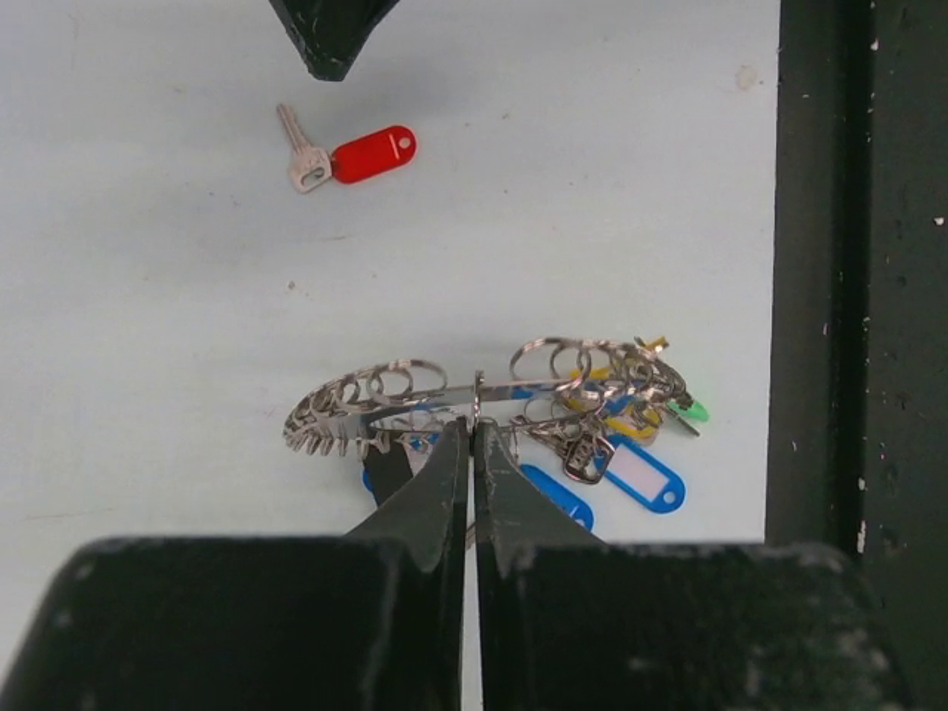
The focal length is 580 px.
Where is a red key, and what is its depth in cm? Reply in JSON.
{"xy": [387, 148], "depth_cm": 30.8}
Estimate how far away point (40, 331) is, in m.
0.336
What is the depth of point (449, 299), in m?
0.303
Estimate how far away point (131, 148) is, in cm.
33.2
